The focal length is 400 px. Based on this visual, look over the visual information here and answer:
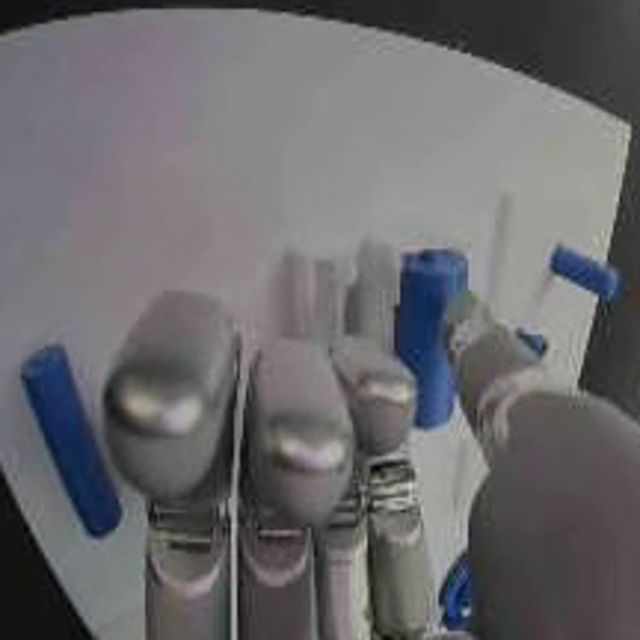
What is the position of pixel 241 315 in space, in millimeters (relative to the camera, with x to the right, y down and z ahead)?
(-28, -2, 144)

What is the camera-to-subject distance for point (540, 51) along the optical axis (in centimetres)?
17.9

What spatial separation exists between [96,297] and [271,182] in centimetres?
6.3

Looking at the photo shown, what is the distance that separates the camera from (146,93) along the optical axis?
11.1 centimetres

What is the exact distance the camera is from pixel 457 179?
0.570ft

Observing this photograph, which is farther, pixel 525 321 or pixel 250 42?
pixel 525 321

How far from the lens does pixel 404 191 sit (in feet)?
0.532

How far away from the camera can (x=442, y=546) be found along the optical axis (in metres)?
0.260

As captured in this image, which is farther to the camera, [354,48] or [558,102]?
[558,102]

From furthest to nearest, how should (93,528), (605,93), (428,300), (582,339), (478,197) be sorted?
(582,339) > (605,93) > (478,197) > (428,300) > (93,528)

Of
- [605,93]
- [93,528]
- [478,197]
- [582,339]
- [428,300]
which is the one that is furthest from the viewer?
[582,339]

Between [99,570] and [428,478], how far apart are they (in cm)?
17.9

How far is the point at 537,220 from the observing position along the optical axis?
0.690 ft

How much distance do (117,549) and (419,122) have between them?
18.3 centimetres

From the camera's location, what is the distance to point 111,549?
142mm

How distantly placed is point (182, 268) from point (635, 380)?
1.965ft

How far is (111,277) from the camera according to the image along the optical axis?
0.120 m

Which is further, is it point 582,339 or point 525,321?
point 582,339

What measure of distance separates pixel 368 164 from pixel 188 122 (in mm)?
67

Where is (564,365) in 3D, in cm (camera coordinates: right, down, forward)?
(19.9, 2.6, 28.5)

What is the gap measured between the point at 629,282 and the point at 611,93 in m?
0.189

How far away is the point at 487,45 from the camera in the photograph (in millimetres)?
163

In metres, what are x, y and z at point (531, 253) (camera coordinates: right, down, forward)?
(0.123, -0.036, 0.215)
